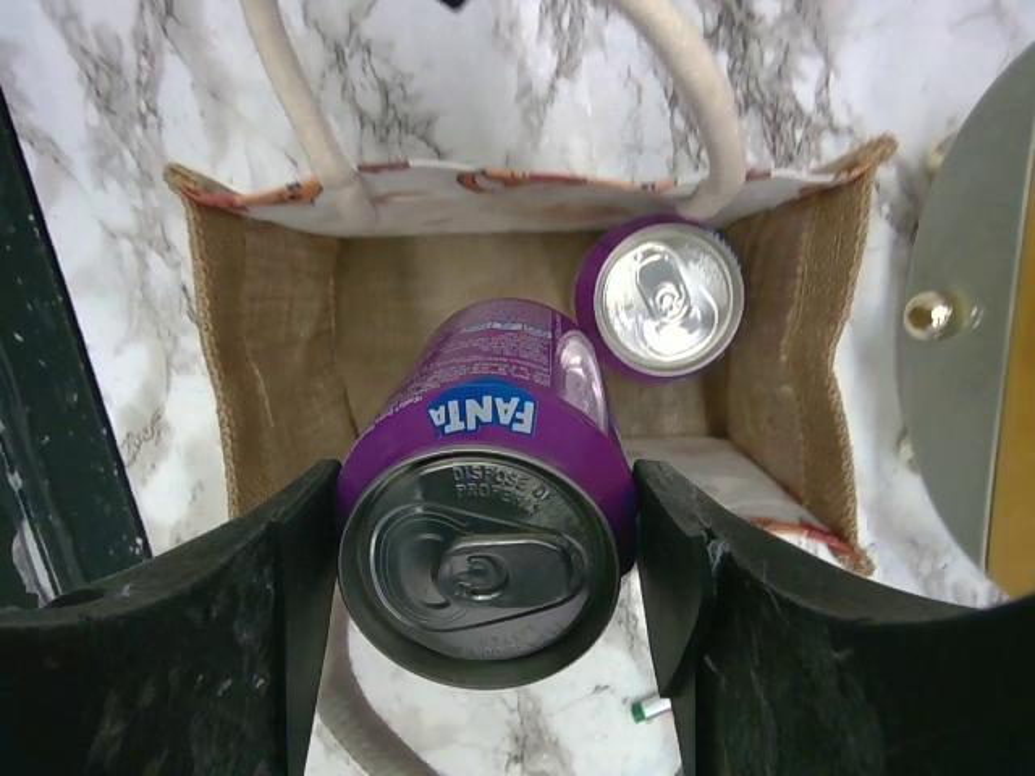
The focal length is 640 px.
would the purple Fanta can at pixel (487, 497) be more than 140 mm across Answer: no
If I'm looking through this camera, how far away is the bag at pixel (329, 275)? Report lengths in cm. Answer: 33.0 cm
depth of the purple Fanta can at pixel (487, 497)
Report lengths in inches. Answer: 4.6 in
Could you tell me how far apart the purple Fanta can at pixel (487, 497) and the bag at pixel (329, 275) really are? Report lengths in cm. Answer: 24.7 cm
